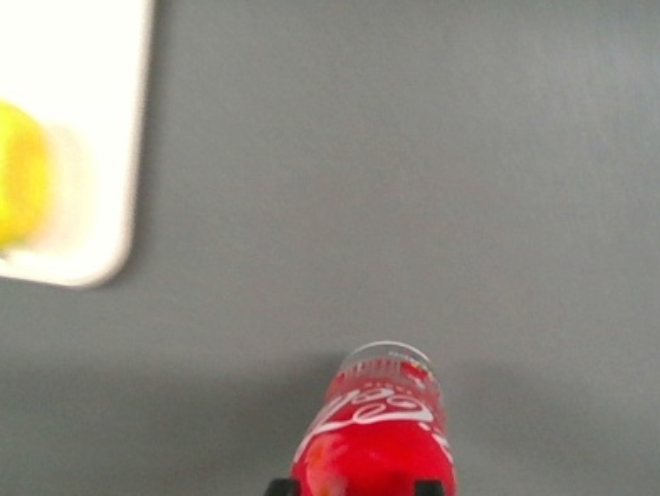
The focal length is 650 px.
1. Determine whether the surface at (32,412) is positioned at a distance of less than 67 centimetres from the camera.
Yes.
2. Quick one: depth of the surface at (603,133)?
37.0 centimetres.
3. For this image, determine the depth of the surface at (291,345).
39.4 centimetres.
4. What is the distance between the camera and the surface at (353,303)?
38.9 centimetres.
